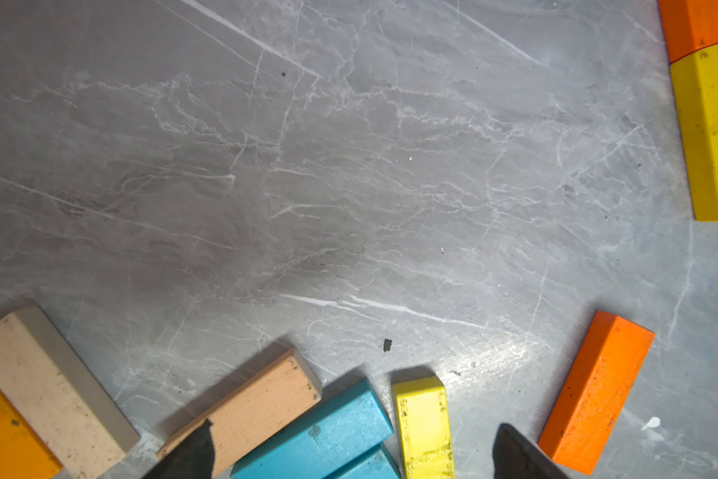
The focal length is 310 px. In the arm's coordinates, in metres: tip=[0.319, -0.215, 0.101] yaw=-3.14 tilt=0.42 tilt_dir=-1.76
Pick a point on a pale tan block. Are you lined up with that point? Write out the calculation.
Pale tan block: pixel (24, 354)
Going straight down, the gripper lands at: (344, 351)
Error right in the picture ≈ -0.161 m
Error up in the picture ≈ 0.007 m
Picture right, in the arm's axes = (cos(yaw), sin(yaw)) = (cos(-3.14), sin(-3.14)) = (-1.000, -0.002)
Picture up, in the arm's axes = (-sin(yaw), cos(yaw)) = (0.002, -1.000)
Move = error right × picture right + error up × picture up = -0.161 × (-1.000, -0.002) + 0.007 × (0.002, -1.000) = (0.161, -0.007) m
New position = tip + move = (0.319, -0.215) + (0.161, -0.007) = (0.480, -0.222) m
Length of the move = √(0.161² + (-0.007)²) = 0.161 m
Lined up (within 0.02 m)? 0.161 ≥ 0.02, so no
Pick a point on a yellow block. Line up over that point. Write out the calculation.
Yellow block: pixel (422, 399)
Going straight down, the gripper lands at: (344, 351)
Error right in the picture ≈ 0.043 m
Error up in the picture ≈ -0.023 m
Picture right, in the arm's axes = (cos(yaw), sin(yaw)) = (cos(-3.14), sin(-3.14)) = (-1.000, -0.002)
Picture up, in the arm's axes = (-sin(yaw), cos(yaw)) = (0.002, -1.000)
Move = error right × picture right + error up × picture up = 0.043 × (-1.000, -0.002) + (-0.023) × (0.002, -1.000) = (-0.043, 0.023) m
New position = tip + move = (0.319, -0.215) + (-0.043, 0.023) = (0.276, -0.192) m
Length of the move = √((-0.043)² + 0.023²) = 0.049 m
Lined up to begin with (within 0.02 m)? 0.049 ≥ 0.02, so no
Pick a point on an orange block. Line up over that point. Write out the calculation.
Orange block: pixel (616, 344)
Going straight down, the gripper lands at: (344, 351)
Error right in the picture ≈ 0.159 m
Error up in the picture ≈ 0.003 m
Picture right, in the arm's axes = (cos(yaw), sin(yaw)) = (cos(-3.14), sin(-3.14)) = (-1.000, -0.002)
Picture up, in the arm's axes = (-sin(yaw), cos(yaw)) = (0.002, -1.000)
Move = error right × picture right + error up × picture up = 0.159 × (-1.000, -0.002) + 0.003 × (0.002, -1.000) = (-0.159, -0.003) m
New position = tip + move = (0.319, -0.215) + (-0.159, -0.003) = (0.160, -0.218) m
Length of the move = √((-0.159)² + (-0.003)²) = 0.159 m
Lined up to begin with (within 0.02 m)? 0.159 ≥ 0.02, so no
